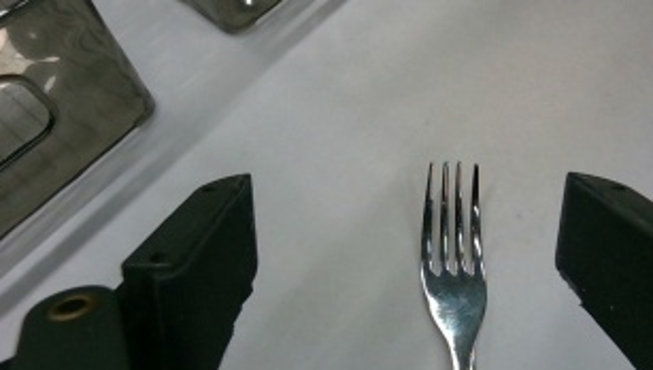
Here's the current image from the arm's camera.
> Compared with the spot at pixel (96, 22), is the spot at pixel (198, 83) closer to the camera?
No.
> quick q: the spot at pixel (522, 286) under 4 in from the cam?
No.
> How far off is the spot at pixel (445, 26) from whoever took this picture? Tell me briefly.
The spot at pixel (445, 26) sits 8.9 in from the camera.
